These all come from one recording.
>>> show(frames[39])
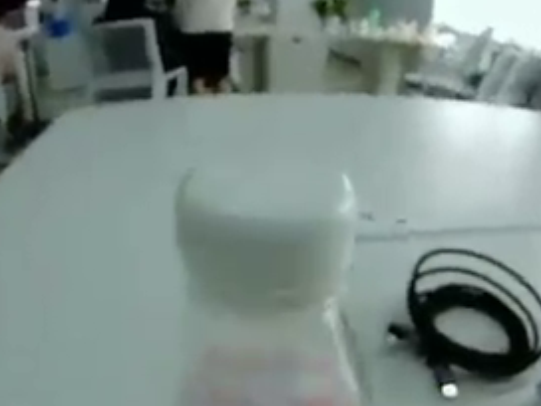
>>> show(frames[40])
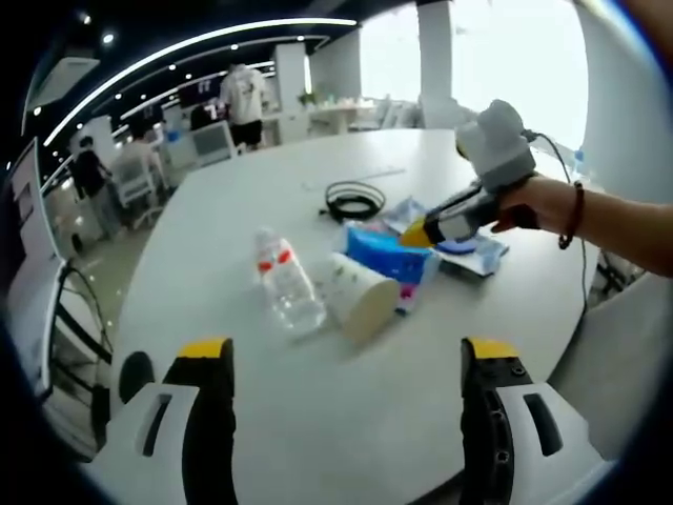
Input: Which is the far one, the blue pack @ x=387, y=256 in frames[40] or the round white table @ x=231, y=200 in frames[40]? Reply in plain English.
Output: That's the round white table.
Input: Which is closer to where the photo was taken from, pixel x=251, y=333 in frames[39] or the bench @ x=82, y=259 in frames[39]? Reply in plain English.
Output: The nearer one is pixel x=251, y=333 in frames[39].
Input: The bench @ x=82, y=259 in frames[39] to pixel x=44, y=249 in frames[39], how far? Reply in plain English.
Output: About 2.0 in.
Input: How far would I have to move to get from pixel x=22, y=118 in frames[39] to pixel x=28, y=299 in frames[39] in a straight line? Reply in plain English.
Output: Estimated: 125.2 in.
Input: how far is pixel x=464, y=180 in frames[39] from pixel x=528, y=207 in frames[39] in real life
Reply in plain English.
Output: 3.7 in or so.
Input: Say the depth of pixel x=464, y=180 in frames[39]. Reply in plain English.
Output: I'd say 20.5 in.
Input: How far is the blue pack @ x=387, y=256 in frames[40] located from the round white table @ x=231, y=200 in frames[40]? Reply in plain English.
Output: That's roughly 17.3 in.
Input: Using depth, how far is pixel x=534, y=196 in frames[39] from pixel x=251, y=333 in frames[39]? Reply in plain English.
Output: Straight line: 22.1 in.
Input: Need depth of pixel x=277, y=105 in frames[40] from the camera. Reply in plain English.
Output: Depth: 183.4 in.
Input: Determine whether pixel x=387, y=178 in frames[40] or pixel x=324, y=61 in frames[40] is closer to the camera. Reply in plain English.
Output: The nearer one is pixel x=387, y=178 in frames[40].
